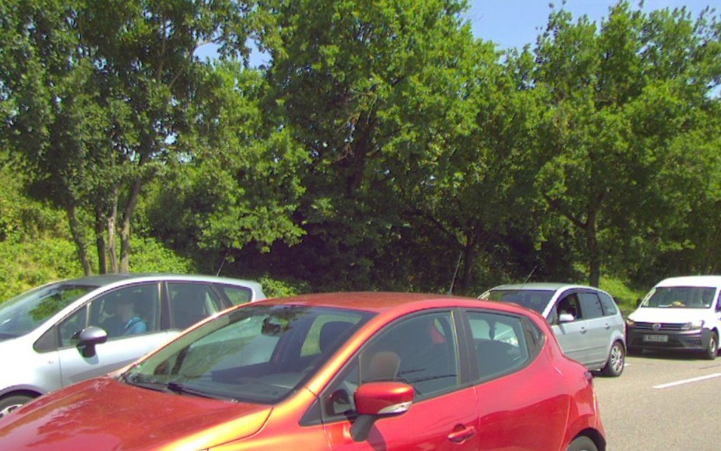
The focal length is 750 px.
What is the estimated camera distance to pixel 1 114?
10.8 m

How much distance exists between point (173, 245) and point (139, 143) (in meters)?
15.1

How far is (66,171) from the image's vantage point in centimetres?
1173

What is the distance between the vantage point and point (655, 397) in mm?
10664

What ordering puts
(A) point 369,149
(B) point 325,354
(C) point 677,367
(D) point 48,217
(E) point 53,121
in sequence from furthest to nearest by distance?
1. (A) point 369,149
2. (D) point 48,217
3. (C) point 677,367
4. (E) point 53,121
5. (B) point 325,354

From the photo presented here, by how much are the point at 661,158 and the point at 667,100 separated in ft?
13.3

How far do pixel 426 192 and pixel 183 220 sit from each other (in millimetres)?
13471

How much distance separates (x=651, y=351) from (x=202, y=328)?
16.0m

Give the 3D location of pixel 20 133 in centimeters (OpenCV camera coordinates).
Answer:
(-520, -137, 1095)

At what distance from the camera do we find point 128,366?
392 cm

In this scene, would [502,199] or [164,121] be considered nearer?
[164,121]

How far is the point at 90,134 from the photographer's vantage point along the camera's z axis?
38.5ft

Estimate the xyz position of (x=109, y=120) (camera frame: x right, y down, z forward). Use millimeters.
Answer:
(-4564, -1849, 13248)

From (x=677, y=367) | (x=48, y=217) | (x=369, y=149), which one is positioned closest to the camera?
(x=677, y=367)

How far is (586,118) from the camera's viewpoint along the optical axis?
80.7 feet

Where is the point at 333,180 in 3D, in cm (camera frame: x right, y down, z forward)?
(-110, -161, 2819)

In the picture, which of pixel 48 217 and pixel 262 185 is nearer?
pixel 48 217

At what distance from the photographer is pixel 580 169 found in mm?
24019

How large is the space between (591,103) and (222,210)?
11759mm

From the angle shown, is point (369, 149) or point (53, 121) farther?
point (369, 149)

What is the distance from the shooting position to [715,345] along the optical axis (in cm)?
1718

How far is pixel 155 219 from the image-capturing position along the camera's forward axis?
26434 mm

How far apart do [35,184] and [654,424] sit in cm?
939
